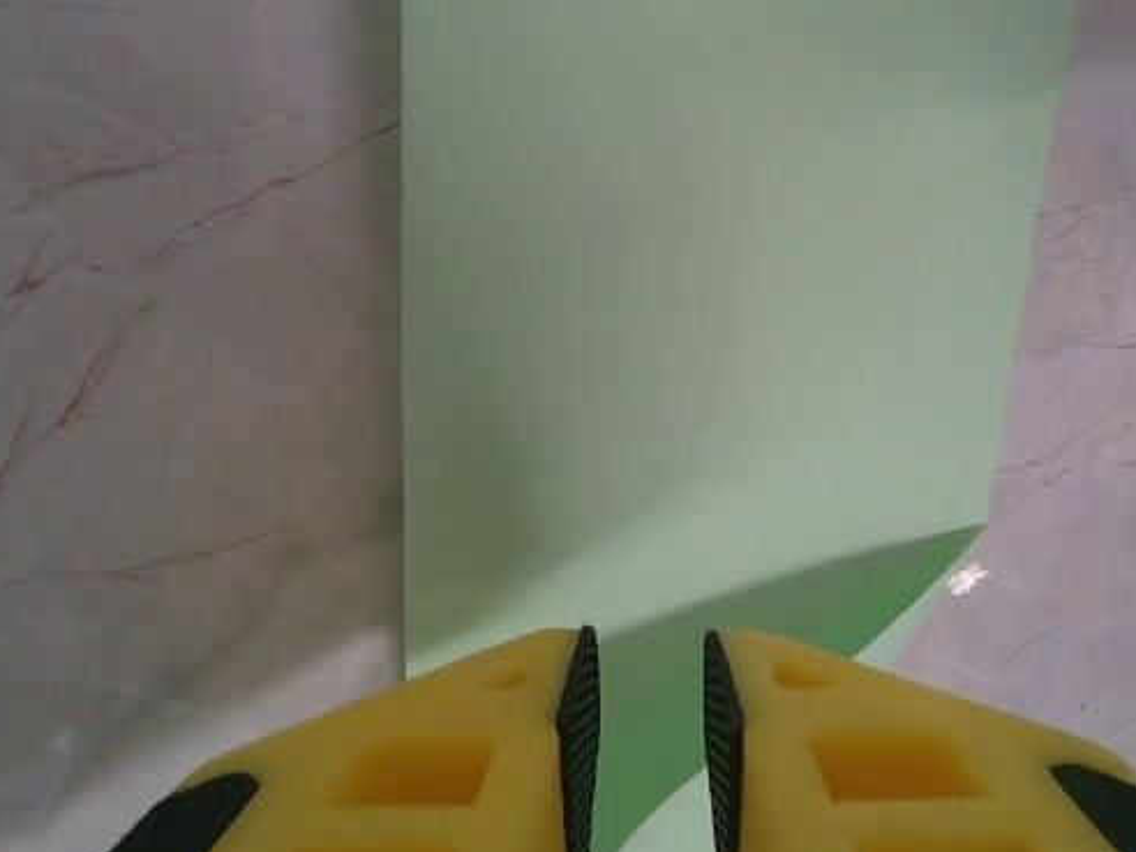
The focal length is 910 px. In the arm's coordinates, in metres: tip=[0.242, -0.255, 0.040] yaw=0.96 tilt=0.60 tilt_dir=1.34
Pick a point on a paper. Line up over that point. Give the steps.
Paper: pixel (723, 238)
Going straight down, the gripper lands at: (551, 582)
Gap right in the image ≈ 0.024 m
Gap up in the image ≈ 0.040 m
Image right, in the arm's axes = (cos(yaw), sin(yaw)) = (cos(0.96), sin(0.96)) = (0.574, 0.819)
Image up, in the arm's axes = (-sin(yaw), cos(yaw)) = (-0.819, 0.574)
Move = gap right × image right + gap up × image up = 0.024 × (0.574, 0.819) + 0.040 × (-0.819, 0.574) = (-0.019, 0.043) m
Target = tip + move = (0.242, -0.255) + (-0.019, 0.043) = (0.223, -0.212) m
Distance to move = √((-0.019)² + 0.043²) = 0.047 m
Lined up before moving (within 0.02 m)? 0.047 ≥ 0.02, so no
